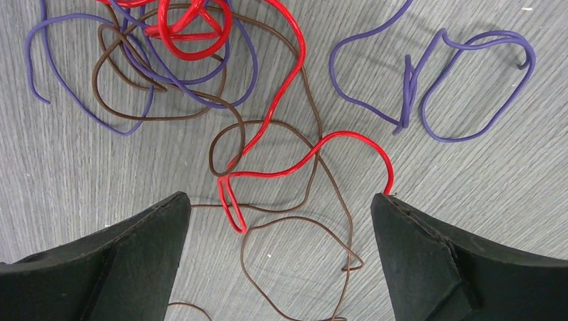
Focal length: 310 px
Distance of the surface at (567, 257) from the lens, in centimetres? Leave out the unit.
19.9
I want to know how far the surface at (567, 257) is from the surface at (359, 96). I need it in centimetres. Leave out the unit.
18.5
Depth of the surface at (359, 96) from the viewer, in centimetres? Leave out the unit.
15.2
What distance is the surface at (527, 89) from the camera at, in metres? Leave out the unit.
0.140
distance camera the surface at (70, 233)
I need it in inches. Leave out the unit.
9.6
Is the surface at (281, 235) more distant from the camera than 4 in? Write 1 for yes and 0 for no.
1
